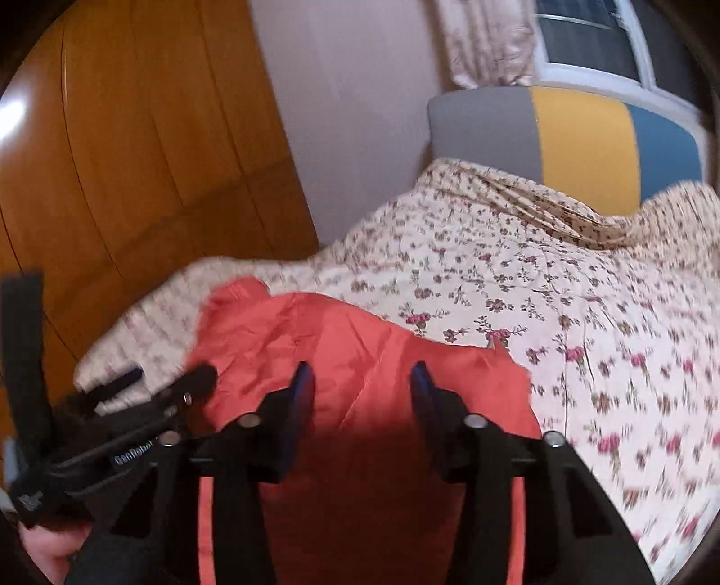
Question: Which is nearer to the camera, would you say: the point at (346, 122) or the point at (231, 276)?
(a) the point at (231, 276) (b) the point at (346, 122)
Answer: a

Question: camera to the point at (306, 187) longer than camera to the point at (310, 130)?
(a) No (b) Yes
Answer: b

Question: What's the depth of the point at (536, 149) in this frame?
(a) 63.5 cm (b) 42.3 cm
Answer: a

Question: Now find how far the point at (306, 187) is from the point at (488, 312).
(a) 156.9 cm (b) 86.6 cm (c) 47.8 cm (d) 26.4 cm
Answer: a

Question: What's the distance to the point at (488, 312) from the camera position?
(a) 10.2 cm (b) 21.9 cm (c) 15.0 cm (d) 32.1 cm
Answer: d

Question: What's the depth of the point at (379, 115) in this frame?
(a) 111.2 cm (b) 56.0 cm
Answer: a

